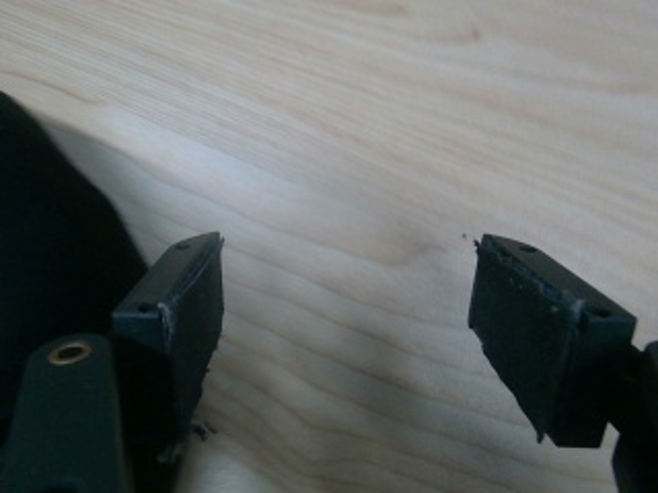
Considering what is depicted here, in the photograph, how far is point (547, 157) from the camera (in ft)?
0.582

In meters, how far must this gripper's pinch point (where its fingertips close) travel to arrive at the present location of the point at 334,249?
0.050

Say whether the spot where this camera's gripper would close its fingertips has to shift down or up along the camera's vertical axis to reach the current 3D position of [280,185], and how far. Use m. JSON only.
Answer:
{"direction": "up", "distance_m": 0.030}

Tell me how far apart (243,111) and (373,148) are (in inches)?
2.17

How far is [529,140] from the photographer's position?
18.0 cm

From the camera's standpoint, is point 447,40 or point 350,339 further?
point 447,40

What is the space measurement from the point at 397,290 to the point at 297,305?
35 millimetres

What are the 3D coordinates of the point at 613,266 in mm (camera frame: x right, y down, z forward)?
(100, 7, 162)

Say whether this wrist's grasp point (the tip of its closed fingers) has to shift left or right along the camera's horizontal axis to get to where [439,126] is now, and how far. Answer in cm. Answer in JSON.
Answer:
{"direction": "right", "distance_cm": 4.1}

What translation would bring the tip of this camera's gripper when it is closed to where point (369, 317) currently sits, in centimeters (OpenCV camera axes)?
(1.1, 1.8, 4.2)

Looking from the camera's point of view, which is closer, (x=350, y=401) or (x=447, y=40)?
(x=350, y=401)

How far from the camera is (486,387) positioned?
0.148 m

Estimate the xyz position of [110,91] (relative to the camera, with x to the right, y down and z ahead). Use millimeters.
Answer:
(-93, -66, 184)

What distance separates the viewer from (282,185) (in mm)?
171

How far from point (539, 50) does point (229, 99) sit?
134mm

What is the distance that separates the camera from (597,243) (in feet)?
0.542

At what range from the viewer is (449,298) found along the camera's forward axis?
0.517ft

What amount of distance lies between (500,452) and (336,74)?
0.502 ft

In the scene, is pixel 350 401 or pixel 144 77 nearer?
pixel 350 401

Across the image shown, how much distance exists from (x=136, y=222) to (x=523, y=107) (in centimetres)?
15.9

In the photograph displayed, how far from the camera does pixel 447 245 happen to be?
0.164m

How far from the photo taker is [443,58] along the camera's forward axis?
7.59 inches

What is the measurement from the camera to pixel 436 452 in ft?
0.458

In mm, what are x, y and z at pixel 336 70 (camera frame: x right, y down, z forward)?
(3, -75, 190)

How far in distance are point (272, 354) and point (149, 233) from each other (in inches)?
2.55
